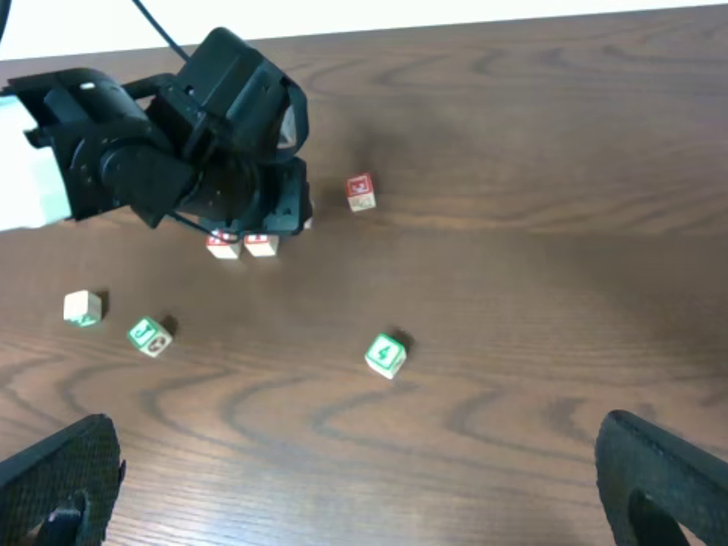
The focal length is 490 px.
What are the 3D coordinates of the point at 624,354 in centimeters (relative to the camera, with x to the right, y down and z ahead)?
(24.9, 7.8, 47.6)

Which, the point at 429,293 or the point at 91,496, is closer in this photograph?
the point at 91,496

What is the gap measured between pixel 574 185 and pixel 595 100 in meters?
0.131

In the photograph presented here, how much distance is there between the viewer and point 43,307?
24.15 inches

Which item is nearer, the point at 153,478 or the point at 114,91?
the point at 114,91

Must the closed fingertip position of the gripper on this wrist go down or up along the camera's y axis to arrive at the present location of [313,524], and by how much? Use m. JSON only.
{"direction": "down", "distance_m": 0.199}

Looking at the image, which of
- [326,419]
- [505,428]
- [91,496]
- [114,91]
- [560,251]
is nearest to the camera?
[91,496]

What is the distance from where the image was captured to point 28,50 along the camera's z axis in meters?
0.863

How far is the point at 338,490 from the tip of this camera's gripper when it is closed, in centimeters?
40.8

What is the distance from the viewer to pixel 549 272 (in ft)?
1.721

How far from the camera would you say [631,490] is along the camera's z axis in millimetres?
83

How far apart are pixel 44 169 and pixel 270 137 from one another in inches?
6.11

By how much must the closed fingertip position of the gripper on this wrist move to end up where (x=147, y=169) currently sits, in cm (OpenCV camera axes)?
(-12.3, -9.5, 18.8)

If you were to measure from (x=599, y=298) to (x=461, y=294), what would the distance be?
0.137m

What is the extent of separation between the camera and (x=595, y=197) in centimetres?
55.3

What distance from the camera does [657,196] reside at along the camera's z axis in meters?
0.541

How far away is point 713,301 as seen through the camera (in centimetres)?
48.4

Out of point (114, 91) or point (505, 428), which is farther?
point (505, 428)

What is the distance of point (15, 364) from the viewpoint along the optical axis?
1.910ft

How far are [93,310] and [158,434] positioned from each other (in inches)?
6.92

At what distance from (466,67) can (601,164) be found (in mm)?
227

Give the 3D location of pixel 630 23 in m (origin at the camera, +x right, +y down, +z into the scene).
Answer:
(0.352, -0.331, 0.654)

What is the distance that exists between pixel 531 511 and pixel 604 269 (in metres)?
0.251

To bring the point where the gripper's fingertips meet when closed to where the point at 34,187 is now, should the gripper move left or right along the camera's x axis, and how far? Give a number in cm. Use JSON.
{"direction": "left", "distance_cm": 16.7}

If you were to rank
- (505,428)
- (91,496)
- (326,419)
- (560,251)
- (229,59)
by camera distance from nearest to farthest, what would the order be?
(91,496) → (229,59) → (505,428) → (326,419) → (560,251)

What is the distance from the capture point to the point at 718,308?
0.480 meters

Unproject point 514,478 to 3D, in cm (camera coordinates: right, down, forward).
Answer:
(13.6, 18.5, 44.6)
